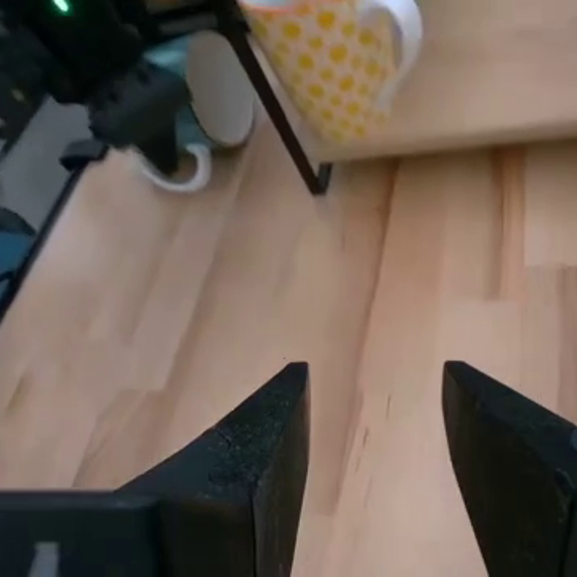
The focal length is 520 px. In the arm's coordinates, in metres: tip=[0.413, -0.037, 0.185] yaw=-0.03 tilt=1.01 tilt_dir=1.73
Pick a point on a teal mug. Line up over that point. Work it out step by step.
Teal mug: pixel (196, 56)
Where the gripper would land: (465, 543)
Error right in the image ≈ -0.153 m
Error up in the image ≈ 0.347 m
Image right, in the arm's axes = (cos(yaw), sin(yaw)) = (cos(-0.03), sin(-0.03)) = (1.000, -0.030)
Image up, in the arm's axes = (-sin(yaw), cos(yaw)) = (0.030, 1.000)
Move = error right × image right + error up × image up = -0.153 × (1.000, -0.030) + 0.347 × (0.030, 1.000) = (-0.143, 0.352) m
Goal = tip + move = (0.413, -0.037) + (-0.143, 0.352) = (0.270, 0.315) m
Distance to move = √((-0.143)² + 0.352²) = 0.380 m
Lined up already (within 0.02 m)? 0.380 ≥ 0.02, so no
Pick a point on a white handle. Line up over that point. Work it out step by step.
White handle: pixel (406, 31)
Where the gripper would land: (465, 543)
Error right in the image ≈ 0.013 m (measured in the arm's xy plane; from this camera angle, the point appears left of the landing spot)
Error up in the image ≈ 0.230 m
Image right, in the arm's axes = (cos(yaw), sin(yaw)) = (cos(-0.03), sin(-0.03)) = (1.000, -0.030)
Image up, in the arm's axes = (-sin(yaw), cos(yaw)) = (0.030, 1.000)
Move = error right × image right + error up × image up = 0.013 × (1.000, -0.030) + 0.230 × (0.030, 1.000) = (0.020, 0.230) m
Goal = tip + move = (0.413, -0.037) + (0.020, 0.230) = (0.433, 0.193) m
Distance to move = √(0.020² + 0.230²) = 0.231 m
Lined up already (within 0.02 m)? 0.231 ≥ 0.02, so no
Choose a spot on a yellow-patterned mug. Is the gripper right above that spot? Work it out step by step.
Yellow-patterned mug: pixel (327, 39)
Where the gripper would land: (465, 543)
Error right in the image ≈ -0.029 m
Error up in the image ≈ 0.235 m
Image right, in the arm's axes = (cos(yaw), sin(yaw)) = (cos(-0.03), sin(-0.03)) = (1.000, -0.030)
Image up, in the arm's axes = (-sin(yaw), cos(yaw)) = (0.030, 1.000)
Move = error right × image right + error up × image up = -0.029 × (1.000, -0.030) + 0.235 × (0.030, 1.000) = (-0.022, 0.236) m
Goal = tip + move = (0.413, -0.037) + (-0.022, 0.236) = (0.391, 0.199) m
Distance to move = √((-0.022)² + 0.236²) = 0.237 m
Lined up (within 0.02 m)? 0.237 ≥ 0.02, so no
